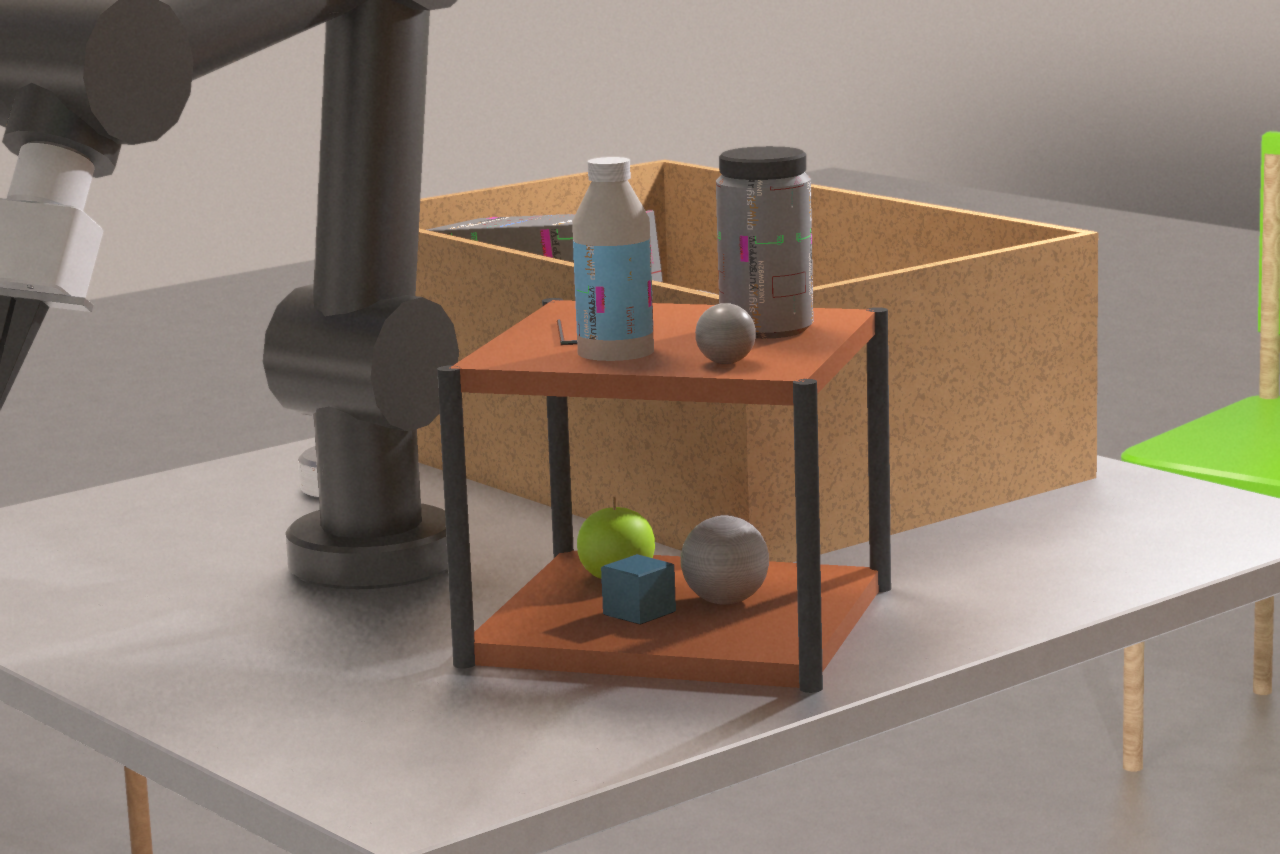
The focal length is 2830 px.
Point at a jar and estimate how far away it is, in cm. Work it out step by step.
Location: (766, 237)
Edges: (762, 146), (766, 338)
Size in pixels = √((766 − 762)² + (338 − 146)²) = 192 px
Physical size ≈ 14.0 cm
Distance from the camera = focal length × physical size / size in pixels = 2830 × 14.0 / 192 = 206.4 cm
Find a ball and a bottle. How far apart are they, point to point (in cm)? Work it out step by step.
Ball: pixel (725, 333), depth ≈ 197.1 cm
Bottle: pixel (612, 267), depth ≈ 200.1 cm
Gap across the image ≈ 9.2 cm
Depth gap = 200.1 − 197.1 = 3.0 cm
Straight-line distance = √(gap across the image² + depth gap²) = √(9.2² + 3.0²) = 9.7 cm
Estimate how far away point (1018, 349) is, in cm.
240.2
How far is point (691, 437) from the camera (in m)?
2.286
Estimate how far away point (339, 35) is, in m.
2.210
